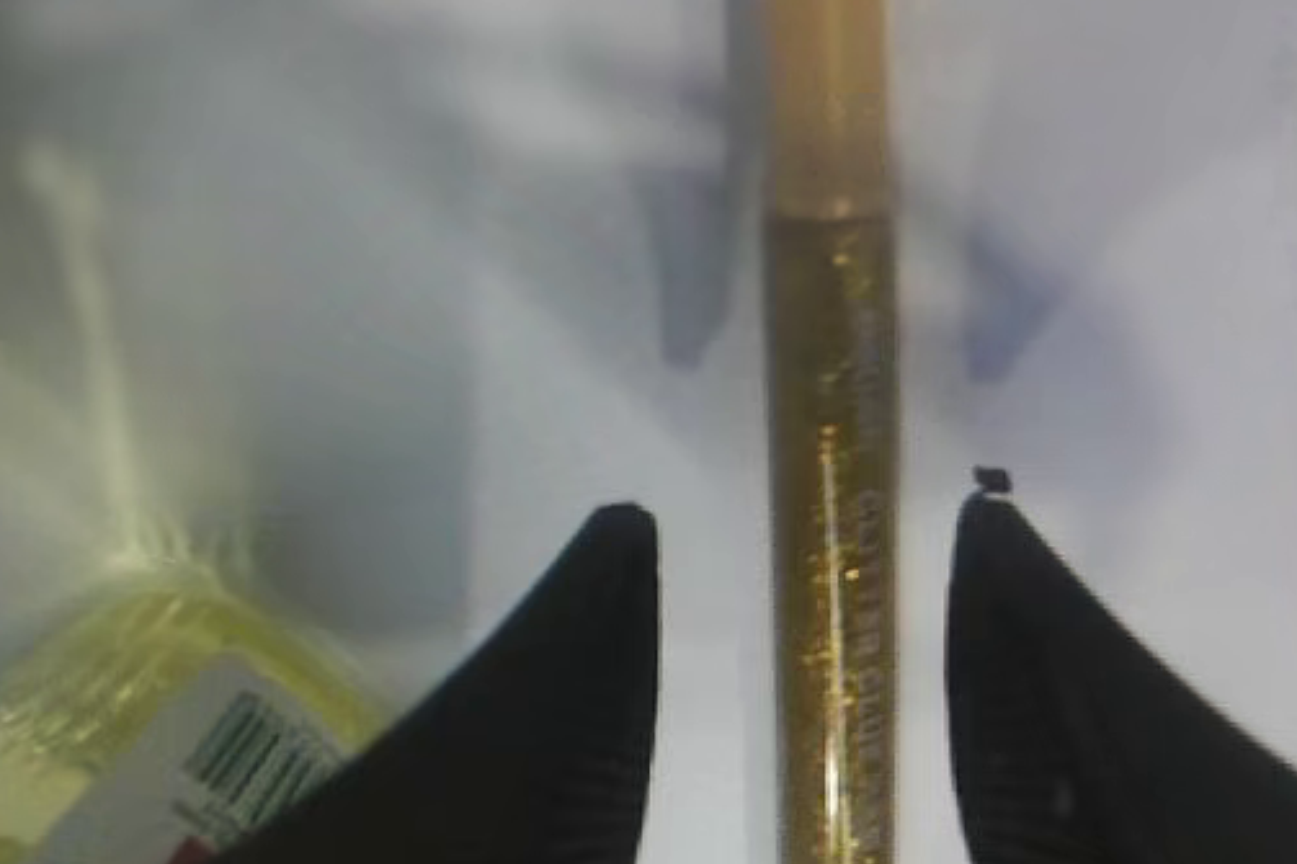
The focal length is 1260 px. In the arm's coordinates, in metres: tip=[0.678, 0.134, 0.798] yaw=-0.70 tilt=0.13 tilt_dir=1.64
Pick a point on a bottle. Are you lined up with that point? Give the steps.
Bottle: pixel (171, 718)
Spot straight below the gripper: (813, 519)
Error right in the image ≈ -0.068 m
Error up in the image ≈ -0.022 m
Image right, in the arm's axes = (cos(yaw), sin(yaw)) = (cos(-0.70), sin(-0.70)) = (0.765, -0.644)
Image up, in the arm's axes = (-sin(yaw), cos(yaw)) = (0.644, 0.765)
Move = error right × image right + error up × image up = -0.068 × (0.765, -0.644) + (-0.022) × (0.644, 0.765) = (-0.066, 0.027) m
Goal = tip + move = (0.678, 0.134) + (-0.066, 0.027) = (0.612, 0.161) m
Distance to move = √((-0.066)² + 0.027²) = 0.071 m
Lined up (within 0.02 m)? 0.071 ≥ 0.02, so no
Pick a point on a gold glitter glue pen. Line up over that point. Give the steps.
Gold glitter glue pen: pixel (831, 246)
Spot straight below the gripper: (813, 519)
Error right in the image ≈ 0.002 m
Error up in the image ≈ 0.029 m
Image right, in the arm's axes = (cos(yaw), sin(yaw)) = (cos(-0.70), sin(-0.70)) = (0.765, -0.644)
Image up, in the arm's axes = (-sin(yaw), cos(yaw)) = (0.644, 0.765)
Move = error right × image right + error up × image up = 0.002 × (0.765, -0.644) + 0.029 × (0.644, 0.765) = (0.020, 0.021) m
Goal = tip + move = (0.678, 0.134) + (0.020, 0.021) = (0.698, 0.155) m
Distance to move = √(0.020² + 0.021²) = 0.029 m
Lined up already (within 0.02 m)? 0.029 ≥ 0.02, so no
